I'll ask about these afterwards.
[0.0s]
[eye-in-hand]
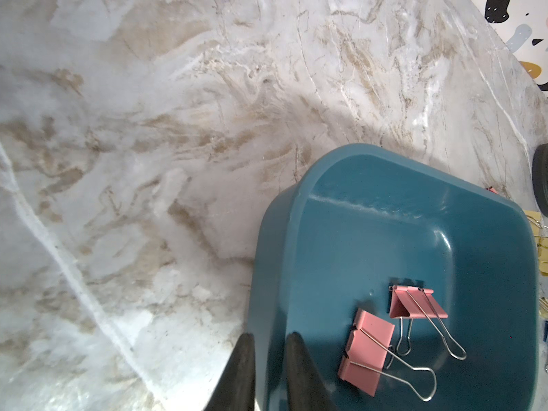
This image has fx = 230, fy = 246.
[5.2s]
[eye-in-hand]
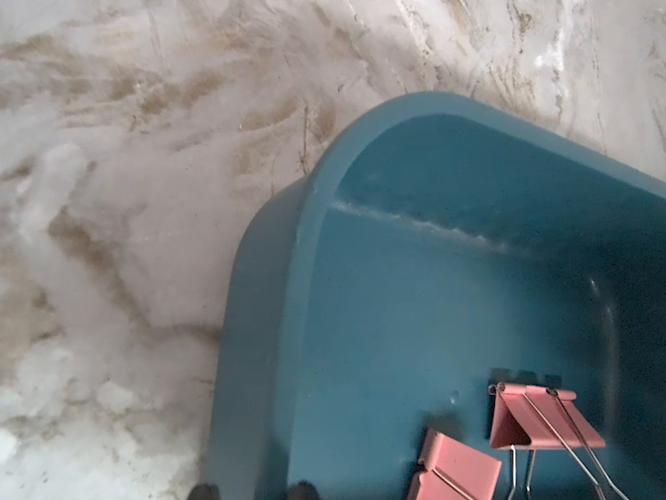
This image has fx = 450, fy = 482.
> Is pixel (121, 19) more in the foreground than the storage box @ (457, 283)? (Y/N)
Y.
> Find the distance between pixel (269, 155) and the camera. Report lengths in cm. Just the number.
16.7
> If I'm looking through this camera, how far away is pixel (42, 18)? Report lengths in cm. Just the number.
12.4
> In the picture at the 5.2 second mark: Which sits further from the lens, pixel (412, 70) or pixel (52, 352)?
pixel (412, 70)
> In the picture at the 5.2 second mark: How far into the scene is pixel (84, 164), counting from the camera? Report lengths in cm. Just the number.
12.9
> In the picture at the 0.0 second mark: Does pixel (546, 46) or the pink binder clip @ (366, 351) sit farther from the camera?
pixel (546, 46)
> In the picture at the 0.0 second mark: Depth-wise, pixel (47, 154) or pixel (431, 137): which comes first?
pixel (47, 154)
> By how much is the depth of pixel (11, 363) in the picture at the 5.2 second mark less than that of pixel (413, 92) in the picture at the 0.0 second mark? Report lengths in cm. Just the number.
13.4
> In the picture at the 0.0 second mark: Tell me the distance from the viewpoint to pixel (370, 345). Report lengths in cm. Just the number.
17.7
